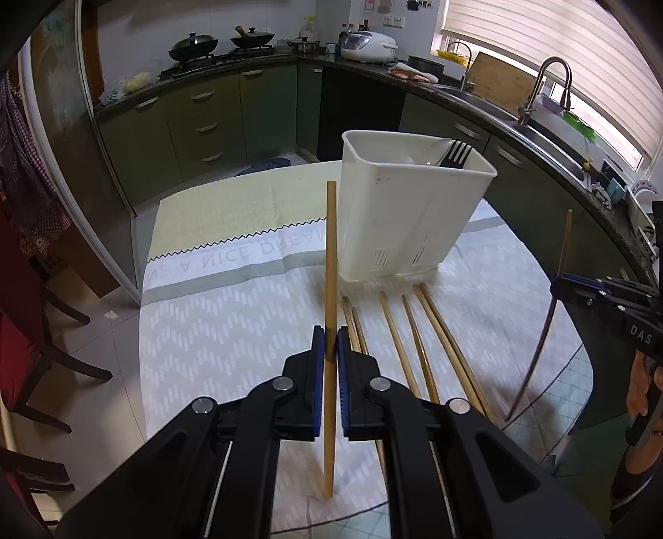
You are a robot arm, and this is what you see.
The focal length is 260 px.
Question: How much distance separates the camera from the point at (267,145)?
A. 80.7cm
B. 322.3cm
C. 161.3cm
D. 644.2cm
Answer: C

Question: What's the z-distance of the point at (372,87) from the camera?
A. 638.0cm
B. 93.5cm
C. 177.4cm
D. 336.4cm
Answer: B

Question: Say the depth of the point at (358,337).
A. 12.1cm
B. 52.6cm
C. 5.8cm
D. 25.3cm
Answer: D

